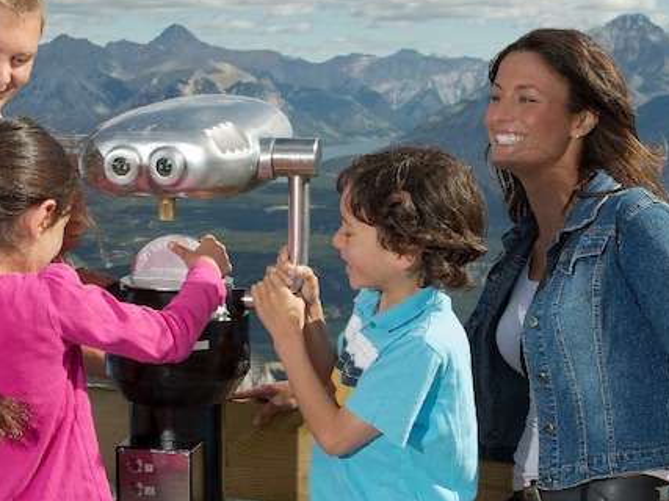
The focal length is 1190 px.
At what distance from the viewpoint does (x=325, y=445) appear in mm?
2195

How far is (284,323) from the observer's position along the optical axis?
7.09 feet

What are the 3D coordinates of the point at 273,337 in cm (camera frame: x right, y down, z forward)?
(-11, 16, 216)

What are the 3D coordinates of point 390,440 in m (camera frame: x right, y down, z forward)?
(0.10, 0.34, 2.16)

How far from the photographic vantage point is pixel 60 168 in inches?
82.7

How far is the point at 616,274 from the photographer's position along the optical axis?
221 centimetres

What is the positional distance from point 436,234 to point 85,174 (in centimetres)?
67

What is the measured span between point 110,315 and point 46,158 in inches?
11.9

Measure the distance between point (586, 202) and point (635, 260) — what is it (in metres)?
0.18

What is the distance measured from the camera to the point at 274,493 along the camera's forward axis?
2.80 meters

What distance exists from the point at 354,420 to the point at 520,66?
78cm

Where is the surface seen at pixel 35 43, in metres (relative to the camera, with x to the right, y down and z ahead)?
(-0.62, -0.43, 2.41)

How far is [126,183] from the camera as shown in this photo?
2.22 meters

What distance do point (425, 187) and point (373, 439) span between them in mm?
474

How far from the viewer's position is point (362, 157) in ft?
7.50

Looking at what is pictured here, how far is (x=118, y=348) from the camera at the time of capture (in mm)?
2088

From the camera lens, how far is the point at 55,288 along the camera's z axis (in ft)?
6.77

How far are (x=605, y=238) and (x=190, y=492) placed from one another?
91cm
